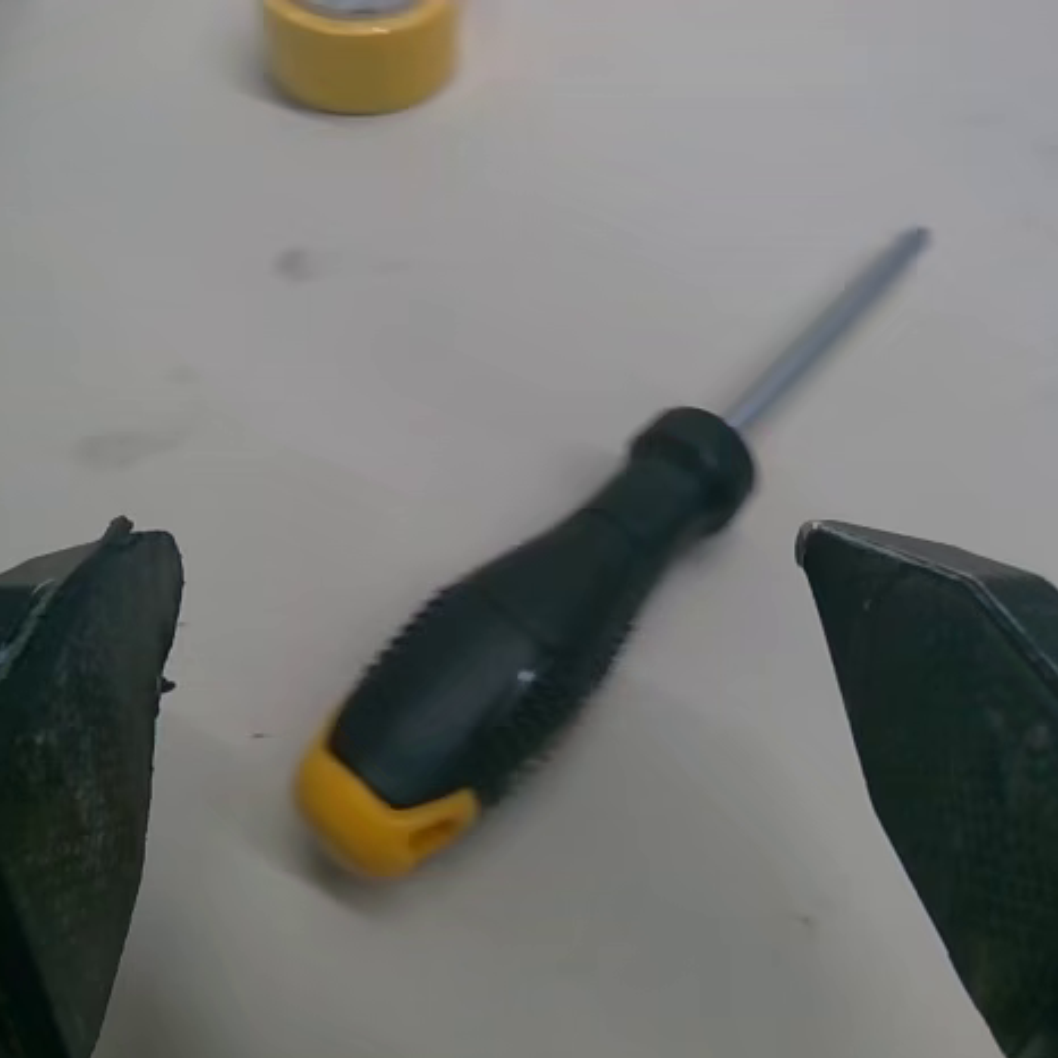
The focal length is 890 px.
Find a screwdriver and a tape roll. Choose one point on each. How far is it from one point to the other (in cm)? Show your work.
Screwdriver: pixel (496, 664), depth ~ 11.7 cm
Tape roll: pixel (341, 55), depth ~ 18.6 cm
Gap in the image plane ~ 12.3 cm
Depth gap = 18.6 - 11.7 = 6.9 cm
Straight-line distance = sqrt(gap in the image plane**2 + depth gap**2) = sqrt(12.3**2 + 6.9**2) = 14.1 cm
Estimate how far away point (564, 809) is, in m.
0.126
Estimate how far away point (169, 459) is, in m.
0.152
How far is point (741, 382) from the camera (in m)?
0.159
